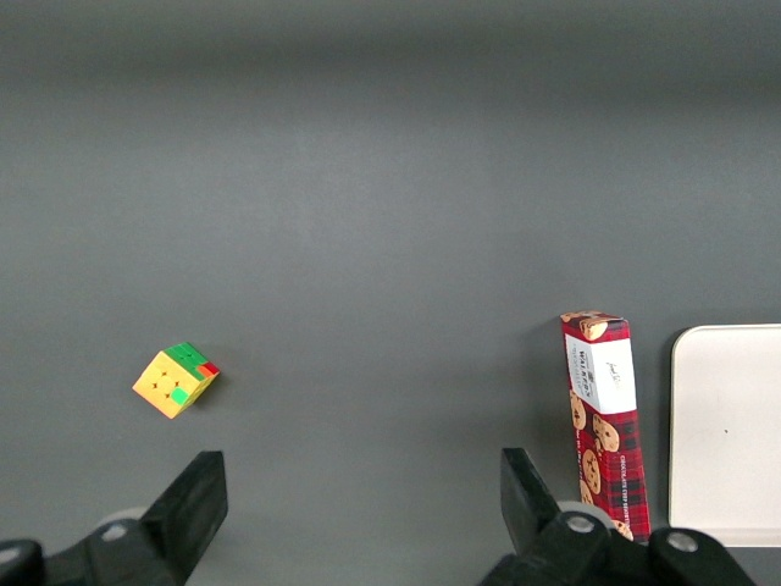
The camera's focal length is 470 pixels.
Question for the scene: gripper goes 50 centimetres ahead in its facing direction — is the red cookie box located at (601, 416) still beyond it? True or false?
false

If the gripper were to line up with the red cookie box located at (601, 416), would it shift left or right?
right

